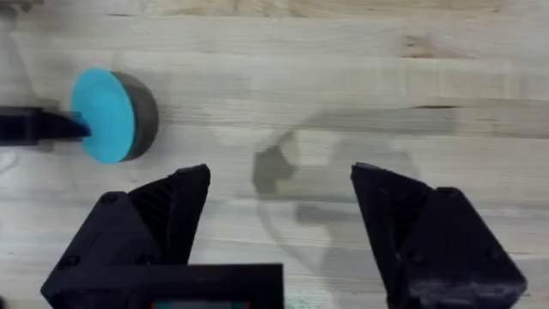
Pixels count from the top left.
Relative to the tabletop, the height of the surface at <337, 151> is 0.000 m.
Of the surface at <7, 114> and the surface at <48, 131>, the surface at <48, 131> is lower.
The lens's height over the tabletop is 0.388 m.
